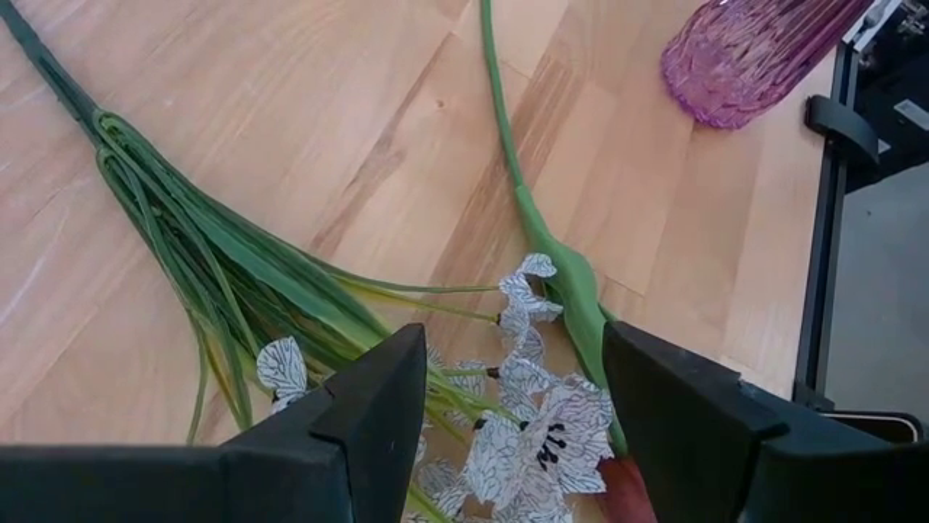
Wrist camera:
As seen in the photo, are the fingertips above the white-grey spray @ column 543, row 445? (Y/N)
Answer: Y.
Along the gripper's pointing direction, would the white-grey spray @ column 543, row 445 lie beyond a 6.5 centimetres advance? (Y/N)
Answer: N
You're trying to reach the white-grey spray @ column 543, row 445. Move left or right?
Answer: Confirmed: right.
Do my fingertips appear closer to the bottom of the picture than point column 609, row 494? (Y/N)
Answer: N.
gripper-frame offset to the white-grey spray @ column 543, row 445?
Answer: You'd move 1.5 centimetres right, 5.6 centimetres down and 3.2 centimetres forward.
